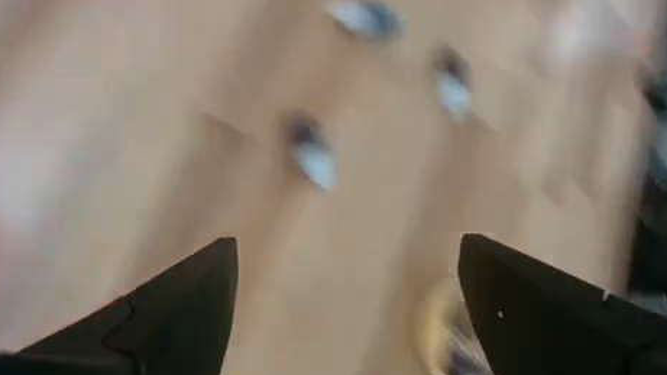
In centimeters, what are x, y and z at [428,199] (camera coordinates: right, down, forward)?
(7.3, 0.9, 36.6)

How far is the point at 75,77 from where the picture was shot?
0.260 metres

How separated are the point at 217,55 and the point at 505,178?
0.850ft

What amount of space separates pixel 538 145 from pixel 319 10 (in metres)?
0.236

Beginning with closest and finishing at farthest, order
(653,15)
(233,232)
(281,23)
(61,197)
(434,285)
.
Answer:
(61,197) → (233,232) → (281,23) → (434,285) → (653,15)

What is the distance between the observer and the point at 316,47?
33.7 centimetres

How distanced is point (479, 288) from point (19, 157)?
0.248 meters

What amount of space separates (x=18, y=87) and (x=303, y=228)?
7.32 inches

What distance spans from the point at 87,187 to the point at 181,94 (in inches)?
3.10

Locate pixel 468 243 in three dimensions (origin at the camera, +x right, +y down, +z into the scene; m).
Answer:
(0.030, 0.013, 0.108)

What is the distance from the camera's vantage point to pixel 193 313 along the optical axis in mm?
75

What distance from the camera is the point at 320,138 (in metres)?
0.328

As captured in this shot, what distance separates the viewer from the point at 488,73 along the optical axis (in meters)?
0.414

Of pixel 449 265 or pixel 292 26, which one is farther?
pixel 449 265

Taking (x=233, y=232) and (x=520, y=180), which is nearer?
(x=233, y=232)

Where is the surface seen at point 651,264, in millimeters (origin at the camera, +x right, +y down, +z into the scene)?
(318, 76, 482)

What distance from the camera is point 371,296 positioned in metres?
0.332

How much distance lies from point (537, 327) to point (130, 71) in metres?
0.267

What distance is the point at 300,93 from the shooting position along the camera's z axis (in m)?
0.326

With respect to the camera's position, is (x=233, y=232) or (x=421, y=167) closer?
(x=233, y=232)

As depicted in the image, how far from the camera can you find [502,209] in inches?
15.78

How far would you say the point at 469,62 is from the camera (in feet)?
1.331

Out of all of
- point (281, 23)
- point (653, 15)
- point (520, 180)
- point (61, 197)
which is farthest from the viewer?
point (653, 15)
